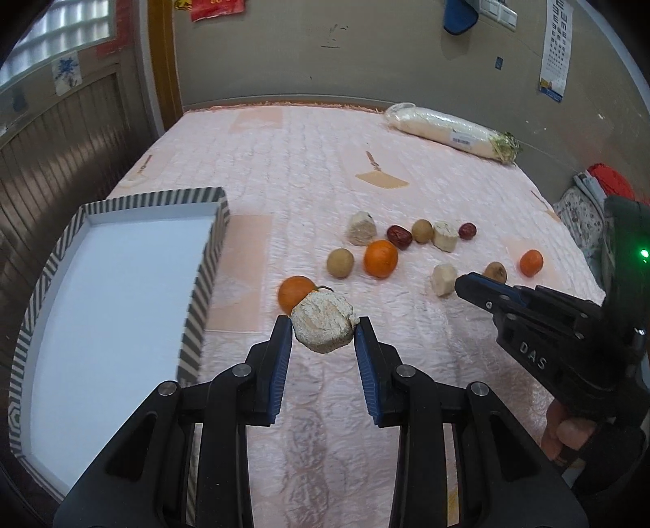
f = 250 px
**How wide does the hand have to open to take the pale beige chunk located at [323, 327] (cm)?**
3.0 cm

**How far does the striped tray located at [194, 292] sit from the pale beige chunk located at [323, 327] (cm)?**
10.1 cm

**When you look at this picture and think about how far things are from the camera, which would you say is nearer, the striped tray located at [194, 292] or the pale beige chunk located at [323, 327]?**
the pale beige chunk

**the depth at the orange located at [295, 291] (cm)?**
17.5 cm

